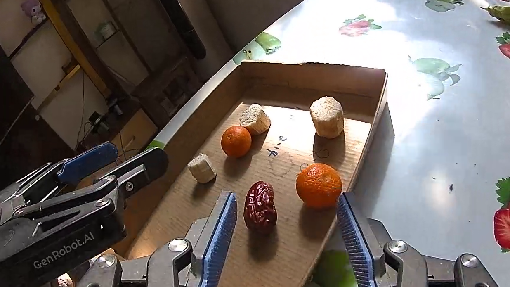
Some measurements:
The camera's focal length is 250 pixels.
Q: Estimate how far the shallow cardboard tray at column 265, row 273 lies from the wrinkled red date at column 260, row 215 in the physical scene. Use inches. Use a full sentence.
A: The segment joining the wrinkled red date at column 260, row 215 and the shallow cardboard tray at column 265, row 273 has a length of 1.9 in.
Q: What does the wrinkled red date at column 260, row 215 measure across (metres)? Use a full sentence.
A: Side to side, the width of the wrinkled red date at column 260, row 215 is about 0.025 m.
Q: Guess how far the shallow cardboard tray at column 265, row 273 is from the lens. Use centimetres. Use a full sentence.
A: The depth of the shallow cardboard tray at column 265, row 273 is 17.6 cm.
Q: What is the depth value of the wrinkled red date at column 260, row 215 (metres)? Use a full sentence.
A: The wrinkled red date at column 260, row 215 lies at roughly 0.187 m from the camera.
